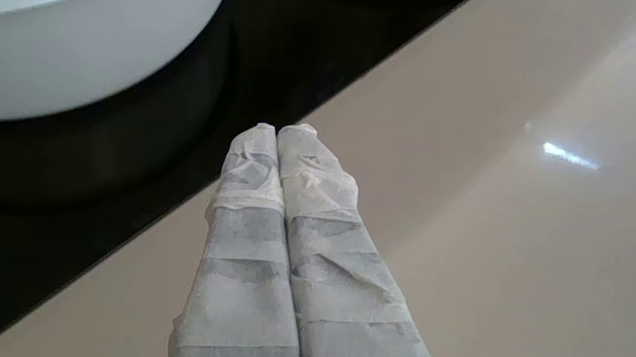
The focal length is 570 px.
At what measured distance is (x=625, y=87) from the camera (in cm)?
45.2

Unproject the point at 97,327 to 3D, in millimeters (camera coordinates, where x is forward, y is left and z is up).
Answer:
(300, 122, -83)

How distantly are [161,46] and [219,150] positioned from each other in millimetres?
77

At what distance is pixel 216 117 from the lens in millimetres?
381

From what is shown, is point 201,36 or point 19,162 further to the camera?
point 201,36

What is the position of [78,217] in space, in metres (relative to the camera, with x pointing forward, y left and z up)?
(0.328, 0.145, -0.023)

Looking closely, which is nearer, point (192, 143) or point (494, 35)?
point (192, 143)

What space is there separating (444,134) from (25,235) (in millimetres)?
280

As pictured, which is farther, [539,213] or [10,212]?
[539,213]

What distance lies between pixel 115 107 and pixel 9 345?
166 mm

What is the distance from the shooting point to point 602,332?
13.94 inches

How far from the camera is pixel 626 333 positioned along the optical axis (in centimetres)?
35.6

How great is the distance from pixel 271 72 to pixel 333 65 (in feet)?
0.149

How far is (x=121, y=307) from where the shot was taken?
0.308m

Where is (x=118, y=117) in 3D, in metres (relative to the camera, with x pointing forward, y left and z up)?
(0.367, 0.134, 0.041)

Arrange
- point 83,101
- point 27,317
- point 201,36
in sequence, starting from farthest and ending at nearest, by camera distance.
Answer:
point 201,36, point 83,101, point 27,317

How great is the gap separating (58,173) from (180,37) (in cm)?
12.0

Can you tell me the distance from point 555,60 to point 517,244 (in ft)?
0.527

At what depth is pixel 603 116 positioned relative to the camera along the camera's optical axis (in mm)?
435

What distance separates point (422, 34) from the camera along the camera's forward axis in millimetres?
450

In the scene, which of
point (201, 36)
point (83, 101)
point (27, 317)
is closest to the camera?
point (27, 317)

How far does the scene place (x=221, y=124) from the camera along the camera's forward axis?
37.9 cm

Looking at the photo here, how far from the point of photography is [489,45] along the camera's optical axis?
0.455 metres
